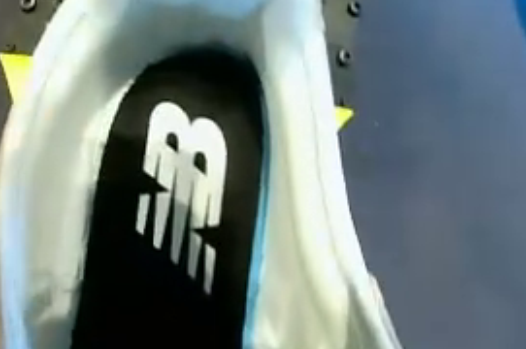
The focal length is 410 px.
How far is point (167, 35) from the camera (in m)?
0.095
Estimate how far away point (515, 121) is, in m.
0.248
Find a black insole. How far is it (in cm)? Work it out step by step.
Location: (162, 305)
Edges: (86, 259), (247, 287)
Apparent size = √((247 - 86)² + (287 - 259)²) = 163 px
Physical size ≈ 4.4 cm
Depth = focal length · physical size / apparent size = 410 · 4.4 / 163 = 11.1 cm
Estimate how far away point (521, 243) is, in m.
0.232
